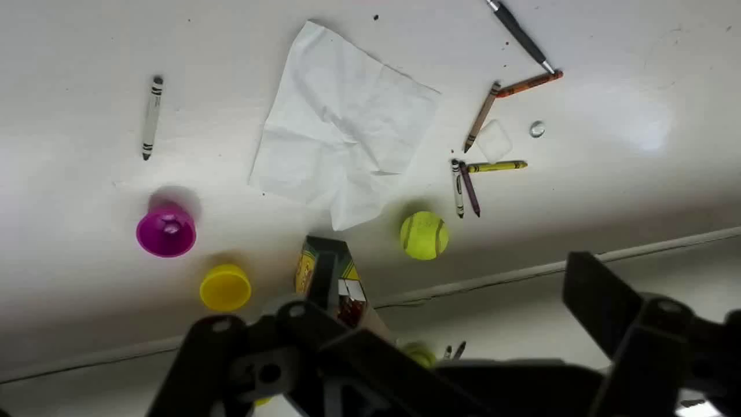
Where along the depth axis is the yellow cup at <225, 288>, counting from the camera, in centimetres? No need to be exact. About 52 centimetres
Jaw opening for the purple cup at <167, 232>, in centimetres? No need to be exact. About 6 centimetres
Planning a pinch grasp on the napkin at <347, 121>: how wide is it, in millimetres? About 179 millimetres
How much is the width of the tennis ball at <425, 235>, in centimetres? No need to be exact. About 6 centimetres
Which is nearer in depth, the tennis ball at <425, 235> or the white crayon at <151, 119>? The white crayon
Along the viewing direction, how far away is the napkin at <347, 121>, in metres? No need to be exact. About 0.48 metres
